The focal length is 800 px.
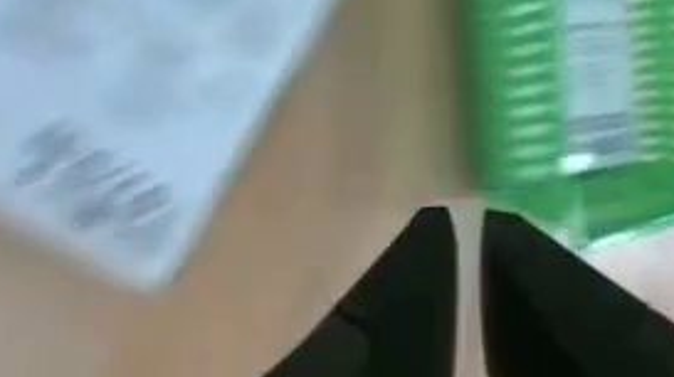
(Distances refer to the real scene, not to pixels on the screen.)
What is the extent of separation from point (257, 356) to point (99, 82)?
103 mm

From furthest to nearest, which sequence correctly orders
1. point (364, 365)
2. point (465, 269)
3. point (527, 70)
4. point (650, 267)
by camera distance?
1. point (650, 267)
2. point (465, 269)
3. point (527, 70)
4. point (364, 365)

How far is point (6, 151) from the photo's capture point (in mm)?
198

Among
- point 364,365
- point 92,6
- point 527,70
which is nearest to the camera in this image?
point 364,365

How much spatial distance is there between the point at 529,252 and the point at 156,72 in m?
0.150

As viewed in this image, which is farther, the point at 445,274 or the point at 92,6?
the point at 92,6

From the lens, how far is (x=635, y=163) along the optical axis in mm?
336

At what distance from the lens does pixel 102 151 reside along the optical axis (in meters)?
0.211

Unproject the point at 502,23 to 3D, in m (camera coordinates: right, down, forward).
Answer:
(0.059, -0.059, 0.279)

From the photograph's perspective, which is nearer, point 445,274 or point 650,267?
point 445,274

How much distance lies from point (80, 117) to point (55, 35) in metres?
0.021

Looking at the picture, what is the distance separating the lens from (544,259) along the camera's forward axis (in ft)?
0.286

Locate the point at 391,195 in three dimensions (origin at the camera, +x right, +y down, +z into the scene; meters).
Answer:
(0.020, 0.002, 0.288)

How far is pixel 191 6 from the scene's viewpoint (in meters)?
0.219

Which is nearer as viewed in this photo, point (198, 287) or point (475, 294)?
point (198, 287)

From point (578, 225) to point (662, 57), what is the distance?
107 millimetres

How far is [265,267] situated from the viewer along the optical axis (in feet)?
0.858

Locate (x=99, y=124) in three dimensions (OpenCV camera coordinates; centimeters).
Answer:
(-6.0, -1.7, 21.0)

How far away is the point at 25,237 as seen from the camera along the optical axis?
0.221 m

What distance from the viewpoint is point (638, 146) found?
33.7cm

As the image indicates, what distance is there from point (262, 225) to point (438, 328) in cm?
19.0

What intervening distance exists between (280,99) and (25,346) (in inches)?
4.00

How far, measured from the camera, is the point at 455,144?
303 millimetres
